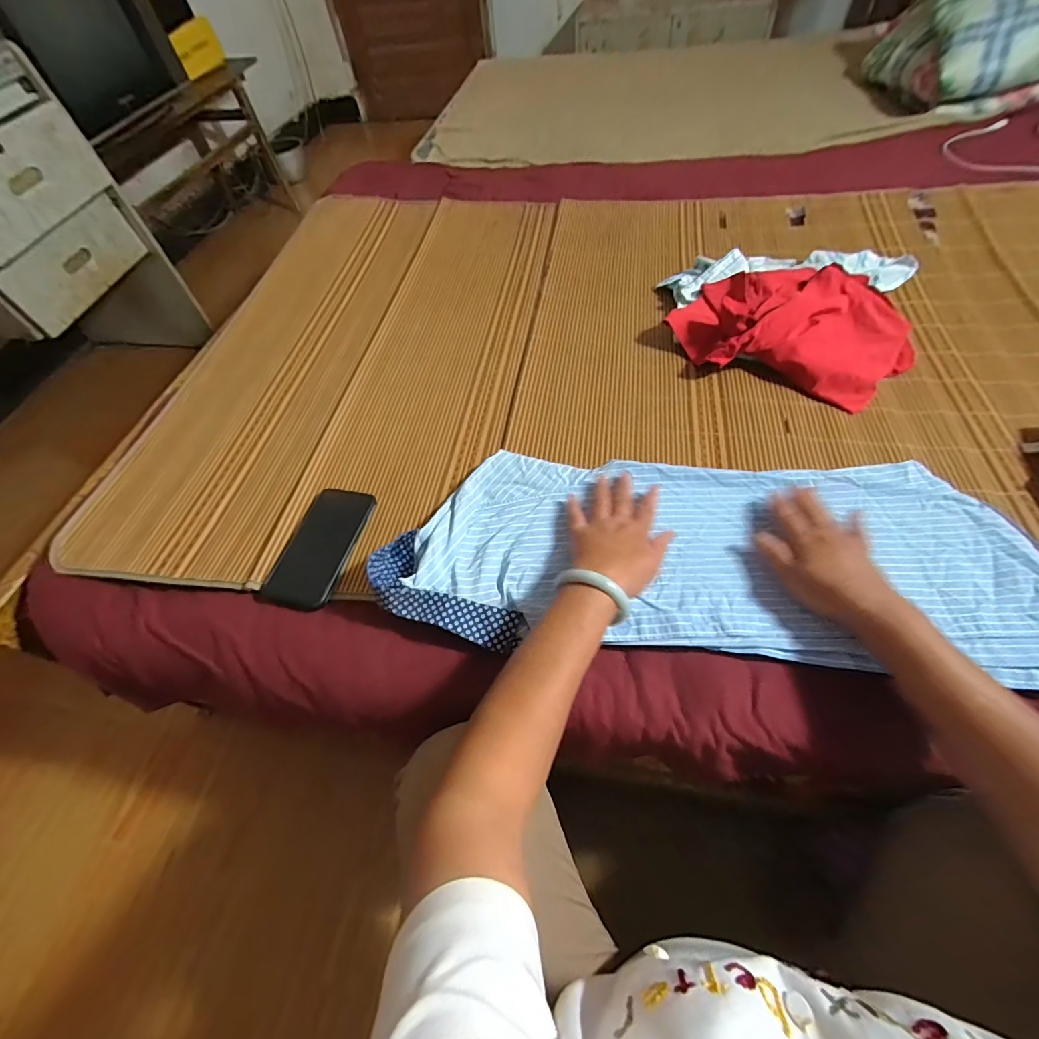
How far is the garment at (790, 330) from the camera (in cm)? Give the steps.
Edges: (698, 296), (913, 361)
Physical span parallel to the image plane ≈ 33.8 cm
Apparent span = sqrt((913 - 698)^2 + (361 - 296)^2) = 225 px
Focal length ≈ 450 px
Distance from the camera = focal length * physical span / apparent span = 450 * 33.8 / 225 = 67.6 cm
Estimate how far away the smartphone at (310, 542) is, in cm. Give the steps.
Edges: (349, 491), (289, 608)
Physical span parallel to the image plane ≈ 16.1 cm
Apparent span = sqrt((349 - 289)^2 + (608 - 491)^2) = 131 px
Distance from the camera = focal length * physical span / apparent span = 450 * 16.1 / 131 = 55.3 cm
